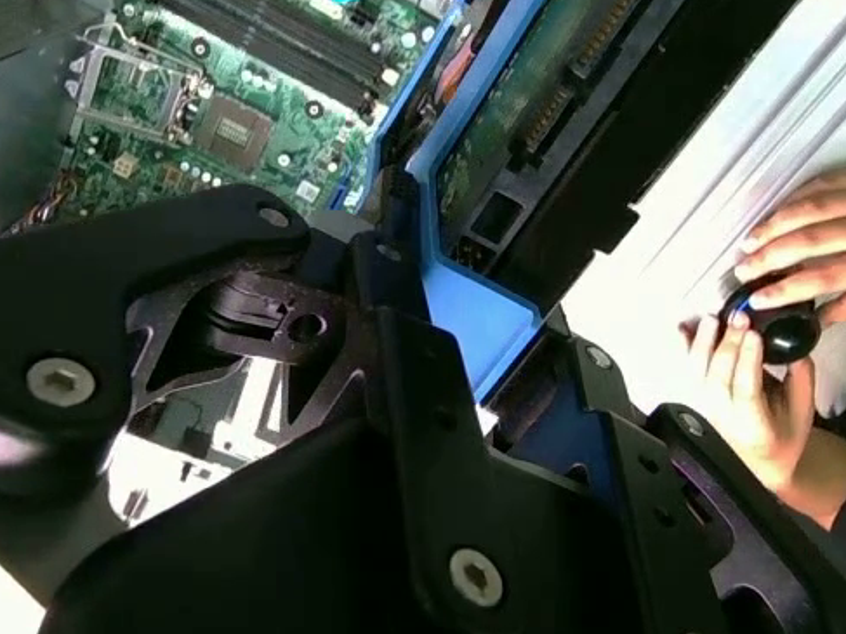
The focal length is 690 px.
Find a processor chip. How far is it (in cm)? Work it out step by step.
Position in the image: (231, 132)
Endpoints: (205, 118), (262, 147)
Size in the image = √((262 - 205)² + (147 - 118)²) = 64 px
Real size ≈ 3.9 cm
Distance = focal length · real size / size in the image = 690 · 3.9 / 64 = 42.0 cm
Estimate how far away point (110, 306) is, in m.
0.078
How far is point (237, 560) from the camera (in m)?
0.064
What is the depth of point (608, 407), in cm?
11.6
